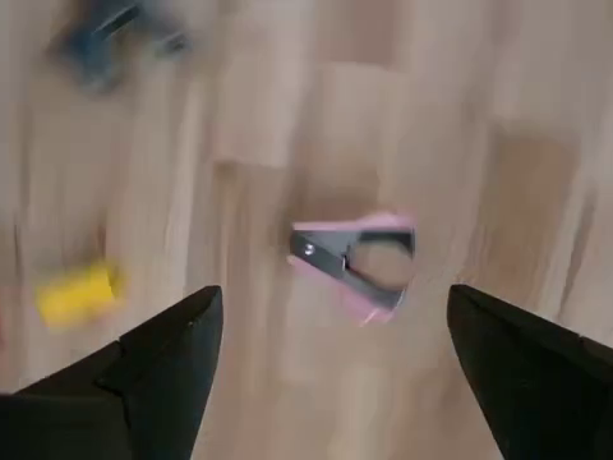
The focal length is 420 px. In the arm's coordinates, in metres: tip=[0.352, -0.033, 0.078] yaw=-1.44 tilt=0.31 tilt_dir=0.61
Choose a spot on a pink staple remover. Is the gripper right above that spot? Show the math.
Pink staple remover: at (325, 242)
Spot straight below the gripper: (351, 256)
Offset right in the image ≈ -0.012 m
Offset up in the image ≈ 0.007 m
Image right, in the arm's axes = (cos(yaw), sin(yaw)) = (cos(-1.44), sin(-1.44)) = (0.130, -0.991)
Image up, in the arm's axes = (-sin(yaw), cos(yaw)) = (0.991, 0.130)
Move = offset right × image right + offset up × image up = -0.012 × (0.130, -0.991) + 0.007 × (0.991, 0.130) = (0.005, 0.013) m
New position = tip + move = (0.352, -0.033) + (0.005, 0.013) = (0.357, -0.020) m
Length of the move = √(0.005² + 0.013²) = 0.014 m
Lined up (within 0.02 m)? 0.014 < 0.02, so yes
